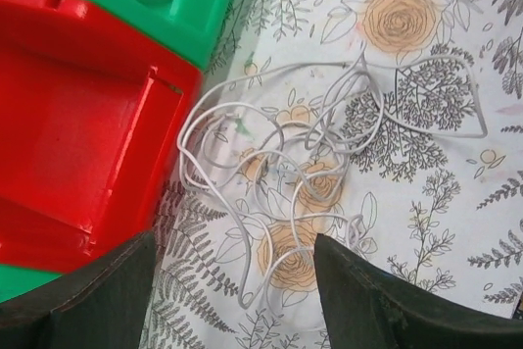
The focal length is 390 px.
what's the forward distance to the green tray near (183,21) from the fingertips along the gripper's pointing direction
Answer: 4.3 in
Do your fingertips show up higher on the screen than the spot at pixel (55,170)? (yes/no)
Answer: no
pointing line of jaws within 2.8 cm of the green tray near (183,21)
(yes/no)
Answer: no
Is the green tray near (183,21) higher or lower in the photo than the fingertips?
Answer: higher
